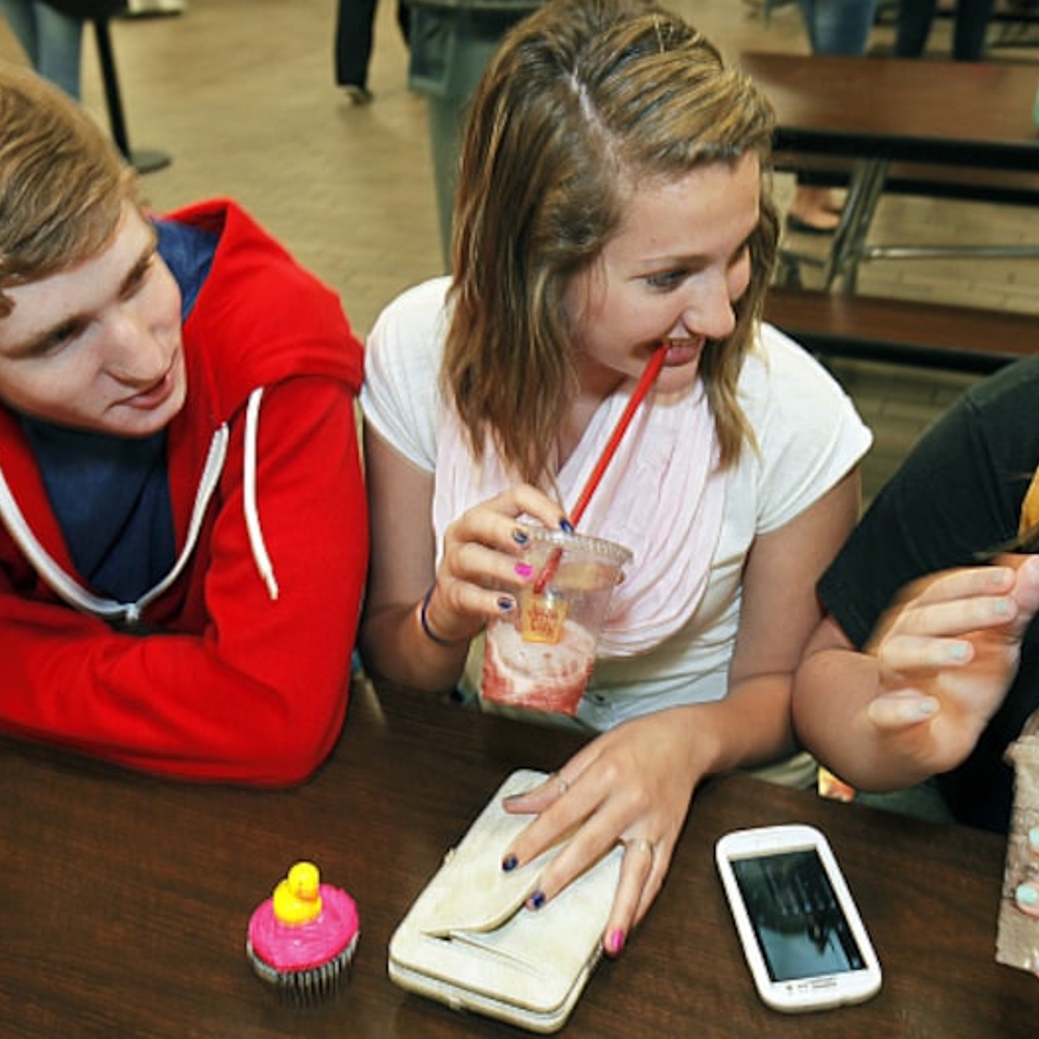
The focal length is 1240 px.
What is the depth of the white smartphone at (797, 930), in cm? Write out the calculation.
Edge pixels: (767, 827), (828, 1010)
Physical size across the view ≈ 14.3 cm
Size in the image = √((828 − 767)² + (1010 − 827)²) = 193 px
Depth = focal length × physical size ÷ size in the image = 1240 × 14.3 ÷ 193 = 91.9 cm
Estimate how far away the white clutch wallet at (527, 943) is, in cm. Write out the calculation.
Edge pixels: (548, 775), (404, 989)
Physical size across the view ≈ 18.2 cm
Size in the image = √((548 − 404)² + (989 − 775)²) = 258 px
Depth = focal length × physical size ÷ size in the image = 1240 × 18.2 ÷ 258 = 87.5 cm
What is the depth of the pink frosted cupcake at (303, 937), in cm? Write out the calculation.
Edge pixels: (345, 889), (266, 982)
Physical size across the view ≈ 8.5 cm
Size in the image = √((345 − 266)² + (982 − 889)²) = 122 px
Depth = focal length × physical size ÷ size in the image = 1240 × 8.5 ÷ 122 = 86.4 cm
